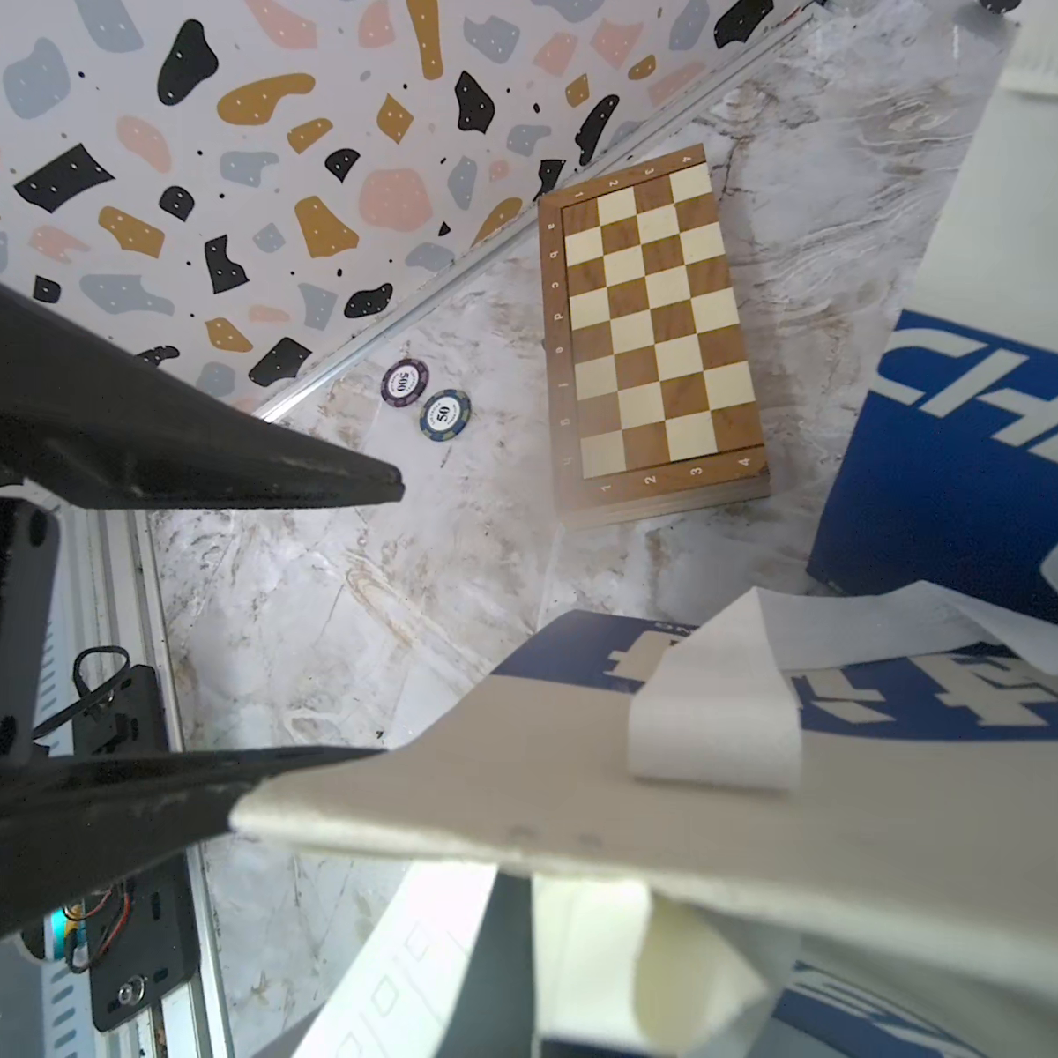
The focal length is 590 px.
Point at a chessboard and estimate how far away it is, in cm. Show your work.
Position in the image: (658, 446)
Edge pixels: (547, 353), (738, 319)
Span in pixels = sqrt((738 - 547)^2 + (353 - 319)^2) = 194 px
Actual span: about 11.7 cm
Distance from the camera = focal length * actual span / span in pixels = 590 * 11.7 / 194 = 35.6 cm
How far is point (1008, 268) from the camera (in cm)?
13.1
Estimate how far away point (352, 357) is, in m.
0.51
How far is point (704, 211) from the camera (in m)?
0.39
